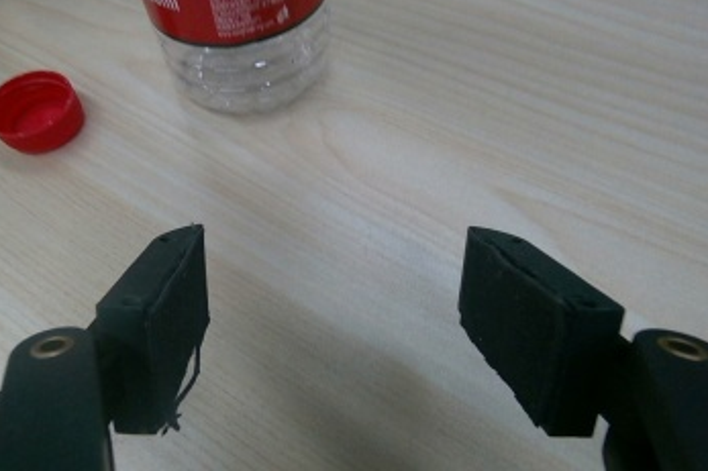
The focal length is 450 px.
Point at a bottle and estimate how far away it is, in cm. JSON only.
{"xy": [243, 29], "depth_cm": 13.3}
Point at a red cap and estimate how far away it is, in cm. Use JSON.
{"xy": [33, 111], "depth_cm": 17.4}
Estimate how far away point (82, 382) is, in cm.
5.5
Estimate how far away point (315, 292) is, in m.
0.14
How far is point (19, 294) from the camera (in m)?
0.14
